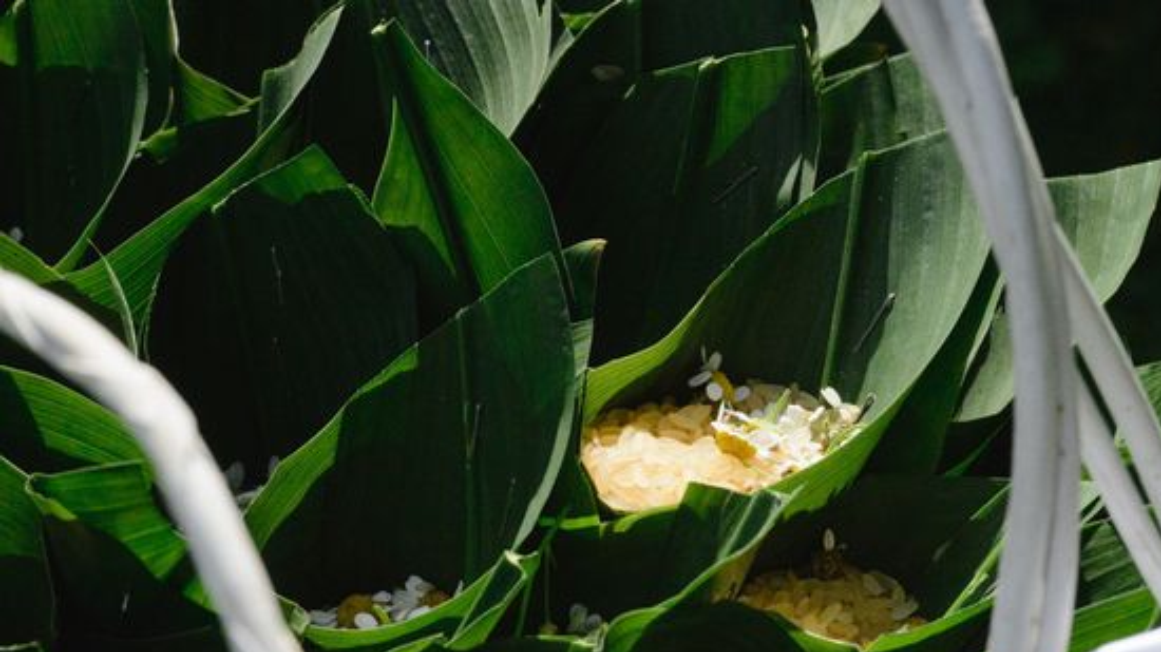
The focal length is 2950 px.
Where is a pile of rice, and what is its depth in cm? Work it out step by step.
Location: (712, 439)
Opposite edges: (583, 465), (862, 410)
Apparent size = √((862 − 583)² + (465 − 410)²) = 284 px
Real size ≈ 7.2 cm
Depth = focal length × real size / apparent size = 2950 × 7.2 / 284 = 74.8 cm
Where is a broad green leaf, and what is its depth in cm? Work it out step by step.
Location: (834, 300)
Opposite edges: (585, 414), (969, 199)
Apparent size = √((969 − 585)² + (414 − 199)²) = 440 px
Real size ≈ 11.5 cm
Depth = focal length × real size / apparent size = 2950 × 11.5 / 440 = 77.1 cm
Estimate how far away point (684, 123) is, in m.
0.781
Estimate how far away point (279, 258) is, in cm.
73.3
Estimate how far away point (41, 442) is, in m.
0.699
